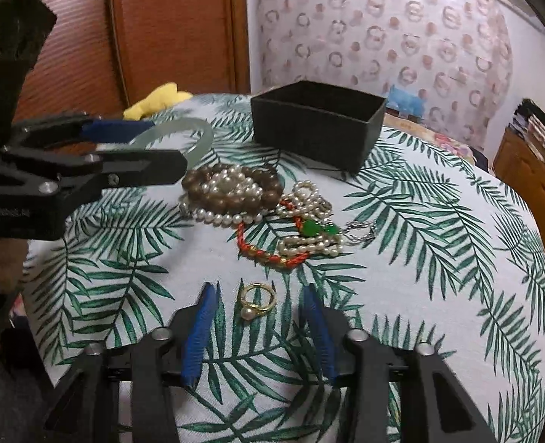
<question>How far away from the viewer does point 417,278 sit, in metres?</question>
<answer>0.138</answer>
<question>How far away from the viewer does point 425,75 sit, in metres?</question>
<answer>1.335</answer>
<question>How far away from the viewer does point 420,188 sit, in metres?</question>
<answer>0.210</answer>
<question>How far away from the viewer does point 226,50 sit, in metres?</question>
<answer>1.097</answer>
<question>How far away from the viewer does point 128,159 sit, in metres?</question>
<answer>0.089</answer>
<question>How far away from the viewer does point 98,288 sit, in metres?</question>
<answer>0.134</answer>
